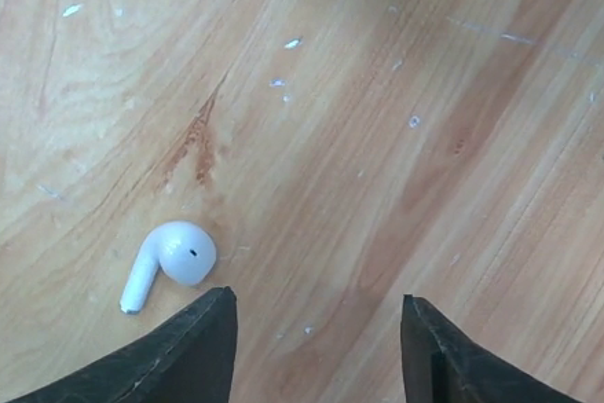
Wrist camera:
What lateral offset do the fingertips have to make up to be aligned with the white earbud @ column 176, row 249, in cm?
Something like 3.6 centimeters left.
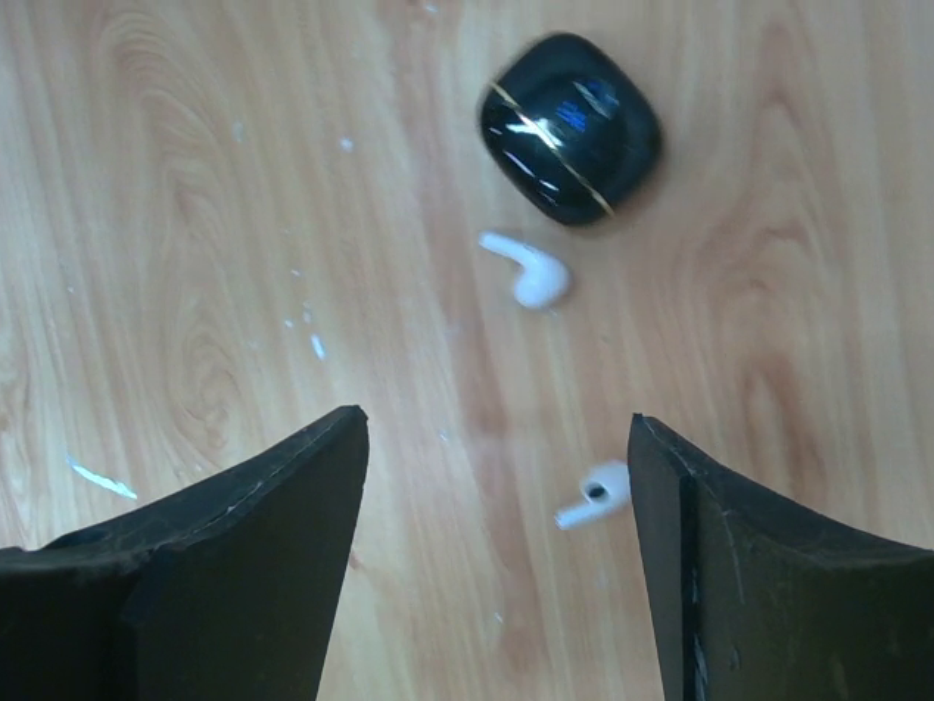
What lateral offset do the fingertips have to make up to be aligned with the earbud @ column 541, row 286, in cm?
Something like 1.3 centimeters right.
